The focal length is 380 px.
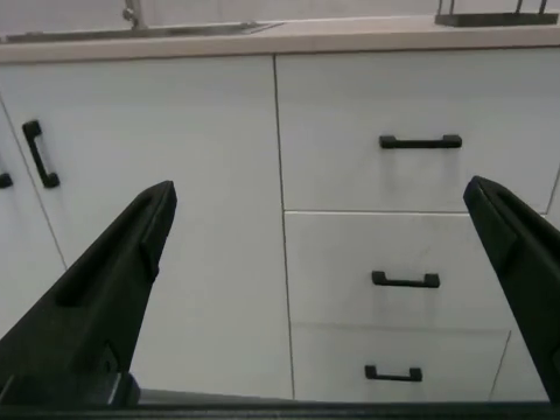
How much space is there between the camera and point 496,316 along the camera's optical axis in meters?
0.602

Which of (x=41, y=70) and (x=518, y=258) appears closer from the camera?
(x=518, y=258)

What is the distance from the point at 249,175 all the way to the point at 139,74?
7.57 inches

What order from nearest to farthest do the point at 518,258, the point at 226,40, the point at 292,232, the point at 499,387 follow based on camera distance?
the point at 518,258 → the point at 226,40 → the point at 292,232 → the point at 499,387

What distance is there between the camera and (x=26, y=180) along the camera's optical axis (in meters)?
0.596

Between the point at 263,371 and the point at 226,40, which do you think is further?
the point at 263,371

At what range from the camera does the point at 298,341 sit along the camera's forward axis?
2.196ft

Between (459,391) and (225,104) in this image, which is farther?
(459,391)

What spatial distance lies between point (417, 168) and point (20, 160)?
578 millimetres

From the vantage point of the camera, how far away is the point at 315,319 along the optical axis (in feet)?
2.111

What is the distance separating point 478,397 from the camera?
0.693 meters

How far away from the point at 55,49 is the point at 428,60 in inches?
18.34

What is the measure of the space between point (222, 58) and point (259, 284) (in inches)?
13.54

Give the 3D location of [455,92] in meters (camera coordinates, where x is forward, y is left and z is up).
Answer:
(0.462, -0.217, 0.145)

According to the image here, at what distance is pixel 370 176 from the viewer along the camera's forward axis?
0.523 metres

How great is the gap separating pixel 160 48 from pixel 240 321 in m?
0.443

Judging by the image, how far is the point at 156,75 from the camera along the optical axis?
498 mm

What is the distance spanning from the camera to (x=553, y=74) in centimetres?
43.9

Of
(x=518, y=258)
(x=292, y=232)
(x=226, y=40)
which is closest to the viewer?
(x=518, y=258)

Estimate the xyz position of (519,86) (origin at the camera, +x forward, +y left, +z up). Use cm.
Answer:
(44.9, -29.1, 15.0)

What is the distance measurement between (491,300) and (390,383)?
0.806 ft

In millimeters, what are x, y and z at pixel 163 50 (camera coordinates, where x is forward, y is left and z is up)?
(473, 141, 194)

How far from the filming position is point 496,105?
1.518ft
